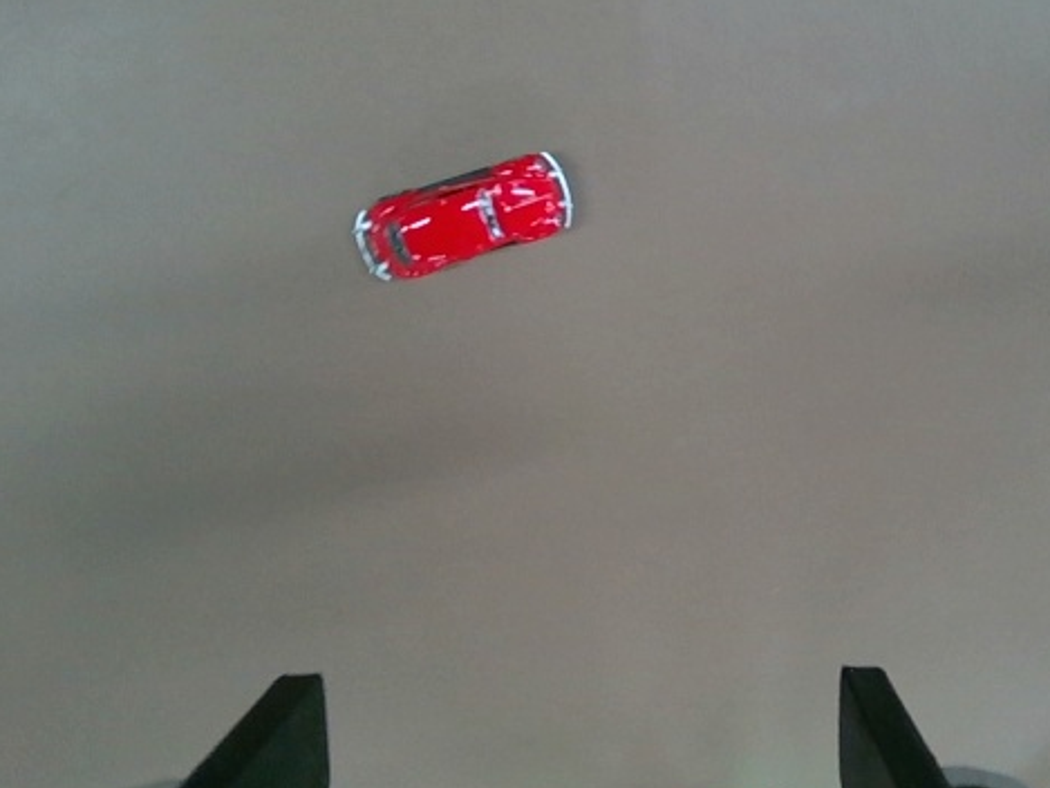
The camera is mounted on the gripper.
<question>how wide would u say the toy seen at [469, 216] is
(in cm) Digits only.</question>
<answer>4.3</answer>
<question>what length is the toy seen at [469, 216]
(in cm) Digits only.</question>
<answer>12.0</answer>
<question>Camera-to-toy seen at [469, 216] range? (in cm) Digits only.</question>
<answer>45.8</answer>
